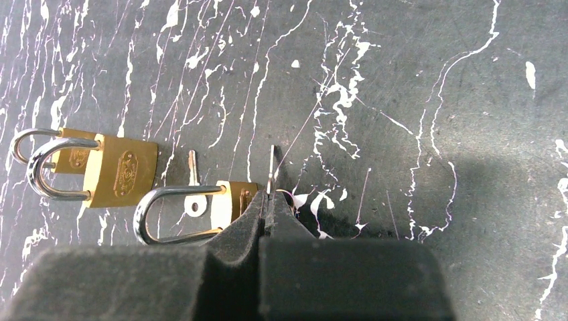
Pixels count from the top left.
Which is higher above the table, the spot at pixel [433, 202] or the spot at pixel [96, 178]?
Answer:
the spot at pixel [96, 178]
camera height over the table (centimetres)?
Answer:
13.5cm
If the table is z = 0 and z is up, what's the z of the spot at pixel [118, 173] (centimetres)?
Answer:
2.7cm
